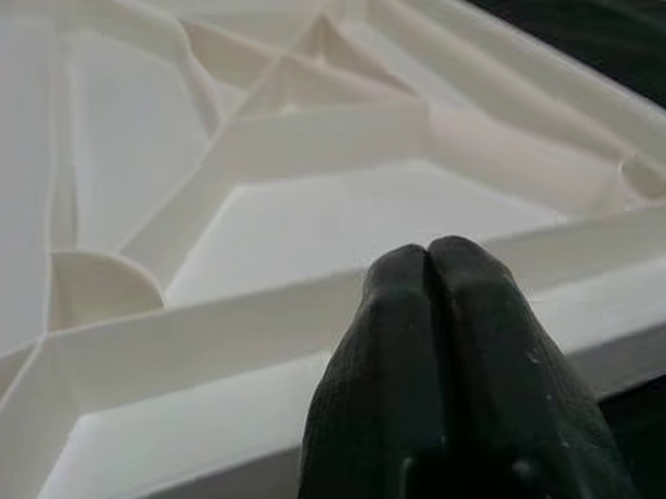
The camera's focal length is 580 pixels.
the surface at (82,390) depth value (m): 0.15
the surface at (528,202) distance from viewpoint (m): 0.25
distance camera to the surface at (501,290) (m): 0.07
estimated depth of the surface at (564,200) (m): 0.24
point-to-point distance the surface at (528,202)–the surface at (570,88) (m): 0.09
